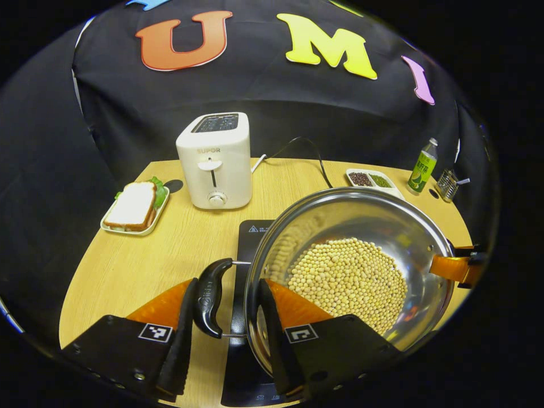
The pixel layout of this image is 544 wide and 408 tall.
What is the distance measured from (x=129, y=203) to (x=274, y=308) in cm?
33.1

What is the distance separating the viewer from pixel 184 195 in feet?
1.169

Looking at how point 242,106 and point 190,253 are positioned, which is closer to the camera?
point 190,253

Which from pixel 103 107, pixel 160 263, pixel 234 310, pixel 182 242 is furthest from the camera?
pixel 103 107

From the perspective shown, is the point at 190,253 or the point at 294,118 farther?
the point at 294,118

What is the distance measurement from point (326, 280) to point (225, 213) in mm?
223

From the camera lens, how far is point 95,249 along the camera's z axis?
0.209m

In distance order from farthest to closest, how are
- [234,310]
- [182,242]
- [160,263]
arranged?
[182,242]
[160,263]
[234,310]

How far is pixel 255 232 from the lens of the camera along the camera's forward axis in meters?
0.254

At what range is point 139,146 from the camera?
0.476 m

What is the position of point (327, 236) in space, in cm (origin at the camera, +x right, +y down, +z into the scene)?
(7.1, 4.6, 21.9)

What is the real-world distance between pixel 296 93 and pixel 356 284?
0.545 metres

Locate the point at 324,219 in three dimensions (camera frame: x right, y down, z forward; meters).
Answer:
(0.062, 0.020, 0.207)

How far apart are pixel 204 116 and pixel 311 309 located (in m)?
0.431

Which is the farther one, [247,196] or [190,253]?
[247,196]

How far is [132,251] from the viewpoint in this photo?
0.230 meters

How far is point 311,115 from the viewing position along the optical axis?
0.498 m

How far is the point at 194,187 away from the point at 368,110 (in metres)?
0.623

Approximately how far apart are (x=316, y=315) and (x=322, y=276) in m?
0.107

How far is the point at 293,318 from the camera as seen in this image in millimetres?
81

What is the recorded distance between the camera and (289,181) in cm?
43.5

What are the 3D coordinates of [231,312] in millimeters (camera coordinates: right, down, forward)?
(-41, 146, 176)

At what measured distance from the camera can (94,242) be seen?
0.720 ft
